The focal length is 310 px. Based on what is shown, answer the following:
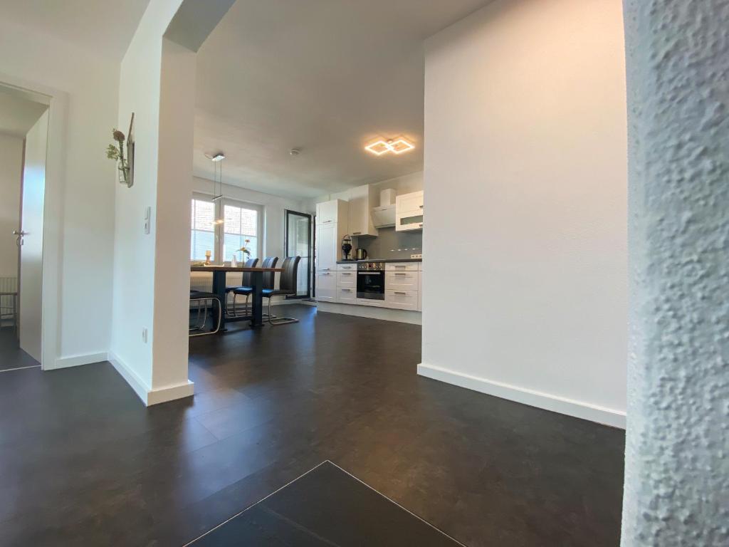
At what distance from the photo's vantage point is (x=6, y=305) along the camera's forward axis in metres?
3.81

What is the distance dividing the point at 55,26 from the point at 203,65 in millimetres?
918

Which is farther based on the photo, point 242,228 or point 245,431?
point 242,228

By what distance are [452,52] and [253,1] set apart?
1.36 m

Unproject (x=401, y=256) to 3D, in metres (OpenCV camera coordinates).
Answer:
(0.67, -0.32, 5.71)

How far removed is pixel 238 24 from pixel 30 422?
2.68m

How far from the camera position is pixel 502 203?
1.92 m

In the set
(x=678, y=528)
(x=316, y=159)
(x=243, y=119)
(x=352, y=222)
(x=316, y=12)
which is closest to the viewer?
(x=678, y=528)

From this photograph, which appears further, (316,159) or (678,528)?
(316,159)

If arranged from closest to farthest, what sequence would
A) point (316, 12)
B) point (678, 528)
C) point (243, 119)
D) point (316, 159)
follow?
point (678, 528), point (316, 12), point (243, 119), point (316, 159)

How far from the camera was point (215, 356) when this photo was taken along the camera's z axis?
2676 mm

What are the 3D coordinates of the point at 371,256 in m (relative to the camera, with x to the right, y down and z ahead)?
(0.13, -0.33, 6.20)

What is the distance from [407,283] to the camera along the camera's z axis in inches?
182

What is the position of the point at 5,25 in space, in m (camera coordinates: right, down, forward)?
(-2.45, -1.70, 2.14)

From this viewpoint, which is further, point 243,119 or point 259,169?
point 259,169

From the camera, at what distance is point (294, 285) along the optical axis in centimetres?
445

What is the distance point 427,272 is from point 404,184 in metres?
3.72

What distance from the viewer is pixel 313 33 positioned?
230 centimetres

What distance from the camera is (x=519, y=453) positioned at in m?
1.31

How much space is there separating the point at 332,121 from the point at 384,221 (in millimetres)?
2487

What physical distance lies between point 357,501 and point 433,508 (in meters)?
0.25

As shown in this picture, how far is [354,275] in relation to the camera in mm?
5398

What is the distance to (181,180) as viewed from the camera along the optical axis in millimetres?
1791
